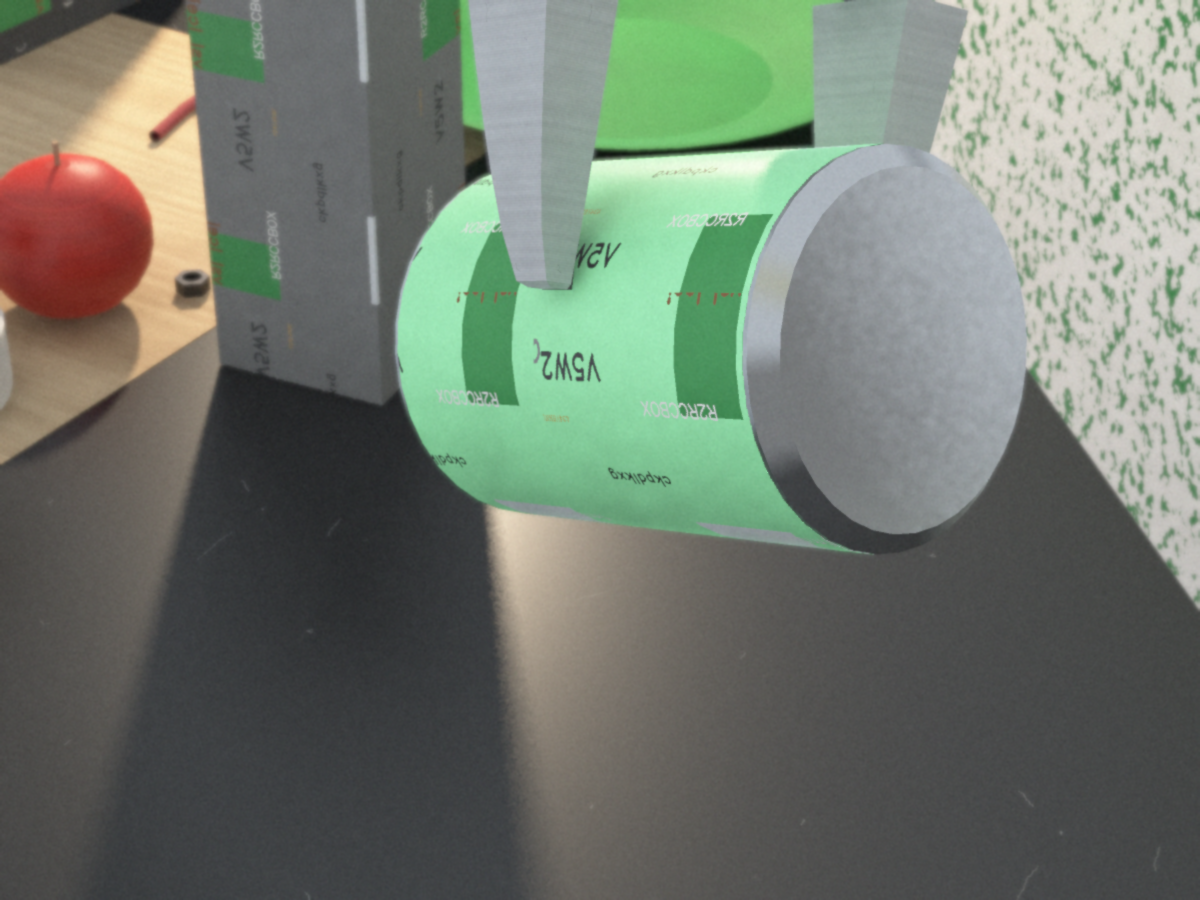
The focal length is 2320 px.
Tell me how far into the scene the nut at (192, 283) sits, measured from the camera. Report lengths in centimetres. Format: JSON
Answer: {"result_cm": 97.9}
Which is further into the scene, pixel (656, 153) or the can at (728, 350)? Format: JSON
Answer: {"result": "pixel (656, 153)"}
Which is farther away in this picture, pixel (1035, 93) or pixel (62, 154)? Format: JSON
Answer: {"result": "pixel (1035, 93)"}
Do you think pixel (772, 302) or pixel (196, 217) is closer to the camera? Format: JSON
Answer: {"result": "pixel (772, 302)"}
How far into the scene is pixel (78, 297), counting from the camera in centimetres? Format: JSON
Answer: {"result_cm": 93.8}
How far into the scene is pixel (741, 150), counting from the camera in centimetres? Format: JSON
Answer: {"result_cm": 110.9}
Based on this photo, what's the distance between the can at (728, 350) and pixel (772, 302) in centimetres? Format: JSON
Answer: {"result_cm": 1.1}
